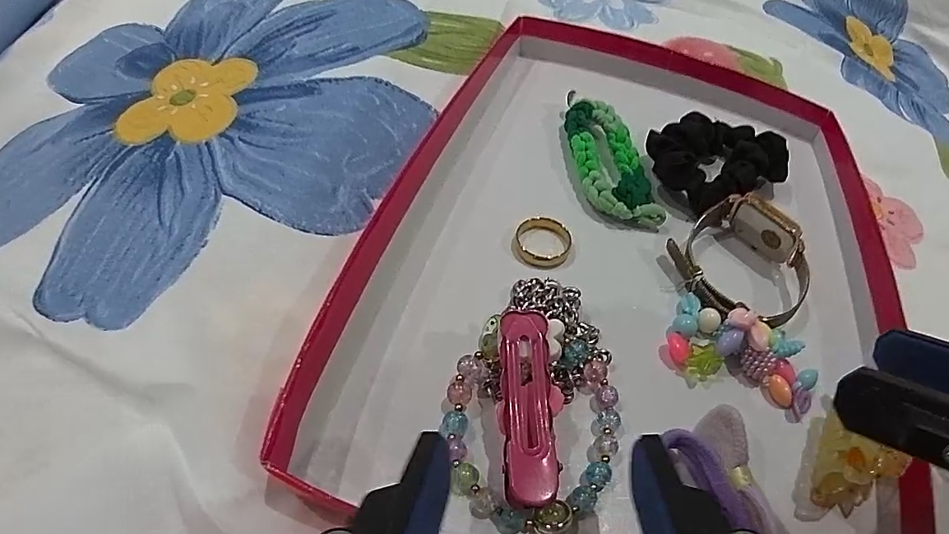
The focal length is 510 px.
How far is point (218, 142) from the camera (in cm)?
19.3
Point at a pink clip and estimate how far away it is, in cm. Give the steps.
Location: (529, 406)
Endpoints: (497, 409), (558, 411)
Size in the image = sqrt((558 - 497)^2 + (411 - 409)^2) = 61 px
Physical size: about 1.8 cm
Distance = focal length * physical size / size in the image = 510 * 1.8 / 61 = 15.0 cm
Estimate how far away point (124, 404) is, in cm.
12.4
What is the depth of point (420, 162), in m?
0.193
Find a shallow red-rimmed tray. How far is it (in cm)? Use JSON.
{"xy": [428, 269], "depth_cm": 18.5}
